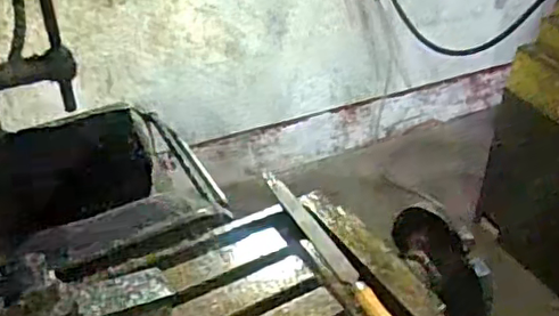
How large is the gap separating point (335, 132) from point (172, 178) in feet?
4.997

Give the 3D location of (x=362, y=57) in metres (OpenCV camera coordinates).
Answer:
(0.269, -0.325, 2.143)

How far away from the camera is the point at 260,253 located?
0.697 metres

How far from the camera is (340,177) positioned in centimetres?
232.2

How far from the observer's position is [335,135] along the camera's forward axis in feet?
7.498

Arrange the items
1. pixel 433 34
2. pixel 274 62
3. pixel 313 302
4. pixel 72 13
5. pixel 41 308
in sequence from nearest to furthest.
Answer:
1. pixel 41 308
2. pixel 313 302
3. pixel 72 13
4. pixel 274 62
5. pixel 433 34

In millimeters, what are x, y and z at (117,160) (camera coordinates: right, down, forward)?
(-188, 2, 826)

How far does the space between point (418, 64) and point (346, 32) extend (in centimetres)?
38.8

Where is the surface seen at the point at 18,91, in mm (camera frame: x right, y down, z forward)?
(-624, -162, 1723)

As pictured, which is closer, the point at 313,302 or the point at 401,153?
the point at 313,302

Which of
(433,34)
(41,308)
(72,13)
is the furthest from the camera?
(433,34)

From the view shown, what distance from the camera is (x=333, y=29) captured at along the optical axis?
203.8 centimetres

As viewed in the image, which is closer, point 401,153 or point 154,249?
point 154,249

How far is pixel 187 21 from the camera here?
1.802m

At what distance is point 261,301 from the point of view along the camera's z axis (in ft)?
2.094

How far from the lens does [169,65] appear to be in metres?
1.858

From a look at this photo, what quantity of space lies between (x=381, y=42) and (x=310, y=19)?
28.2 cm

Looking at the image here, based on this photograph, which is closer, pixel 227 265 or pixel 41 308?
pixel 41 308

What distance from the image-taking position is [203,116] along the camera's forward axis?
1.990 meters

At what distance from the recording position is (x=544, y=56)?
5.190 ft

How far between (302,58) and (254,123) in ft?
0.820

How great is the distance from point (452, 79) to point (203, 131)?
40.82 inches

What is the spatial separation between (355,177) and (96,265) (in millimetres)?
1711
